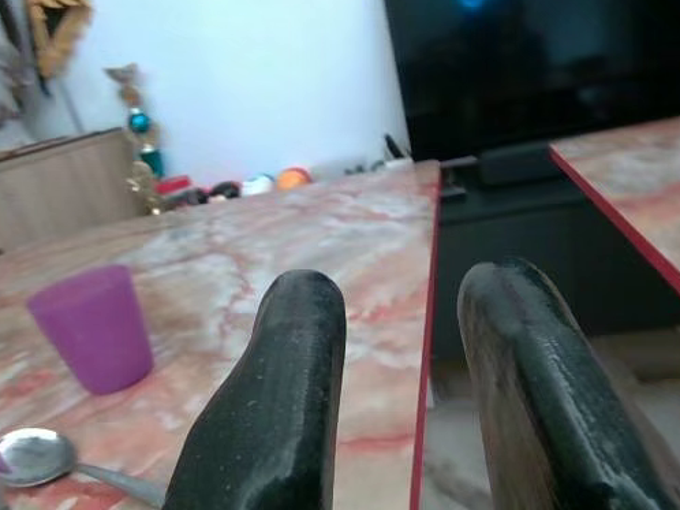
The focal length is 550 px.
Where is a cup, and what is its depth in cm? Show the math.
Position in the image: (90, 316)
Edges: (74, 277), (115, 390)
Apparent size = √((115 − 74)² + (390 − 277)²) = 120 px
Physical size ≈ 8.8 cm
Distance from the camera = focal length × physical size ÷ apparent size = 550 × 8.8 ÷ 120 = 40.3 cm
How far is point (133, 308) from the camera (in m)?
0.411
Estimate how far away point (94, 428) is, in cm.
35.8
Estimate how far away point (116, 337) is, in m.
0.397
